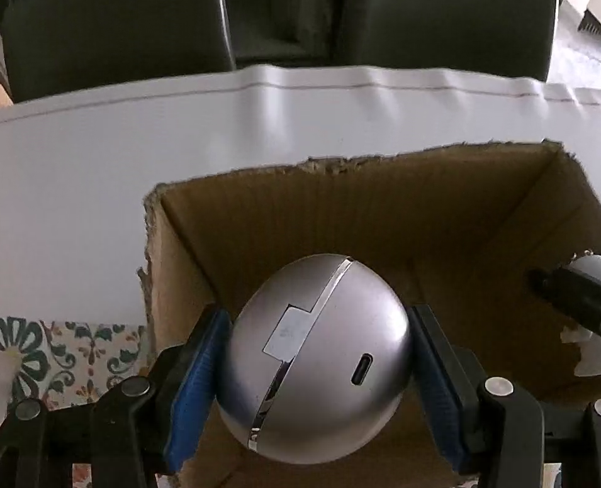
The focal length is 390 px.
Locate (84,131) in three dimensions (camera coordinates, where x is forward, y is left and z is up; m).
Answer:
(0.388, 0.255, 0.127)

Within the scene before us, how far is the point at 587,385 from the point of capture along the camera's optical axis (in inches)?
7.19

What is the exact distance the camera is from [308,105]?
399 millimetres

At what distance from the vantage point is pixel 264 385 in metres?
0.090

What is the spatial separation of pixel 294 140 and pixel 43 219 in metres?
0.277

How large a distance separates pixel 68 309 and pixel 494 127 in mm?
482

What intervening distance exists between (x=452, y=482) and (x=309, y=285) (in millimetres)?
100

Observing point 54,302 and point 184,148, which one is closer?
point 54,302

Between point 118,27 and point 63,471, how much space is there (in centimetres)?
50.6

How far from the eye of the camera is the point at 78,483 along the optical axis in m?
0.234

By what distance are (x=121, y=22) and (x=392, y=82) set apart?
1.161ft

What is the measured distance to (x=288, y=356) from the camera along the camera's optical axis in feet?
0.302

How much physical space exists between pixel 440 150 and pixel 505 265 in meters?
0.144

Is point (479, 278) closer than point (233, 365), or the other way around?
point (233, 365)

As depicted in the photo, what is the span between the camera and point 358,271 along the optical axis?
109 millimetres

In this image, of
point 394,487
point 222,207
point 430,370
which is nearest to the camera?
point 430,370

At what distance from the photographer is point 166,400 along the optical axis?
77 millimetres

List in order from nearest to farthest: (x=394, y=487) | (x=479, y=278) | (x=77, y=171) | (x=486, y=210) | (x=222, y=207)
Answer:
(x=394, y=487) < (x=222, y=207) < (x=486, y=210) < (x=479, y=278) < (x=77, y=171)

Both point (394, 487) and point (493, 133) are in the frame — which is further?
point (493, 133)

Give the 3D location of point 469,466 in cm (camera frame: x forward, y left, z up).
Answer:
(6.5, -3.4, -4.7)

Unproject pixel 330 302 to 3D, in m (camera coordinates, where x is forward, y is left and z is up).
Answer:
(0.100, -0.008, -0.015)

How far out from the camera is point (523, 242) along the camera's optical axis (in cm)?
24.5

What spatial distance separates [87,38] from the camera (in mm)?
407
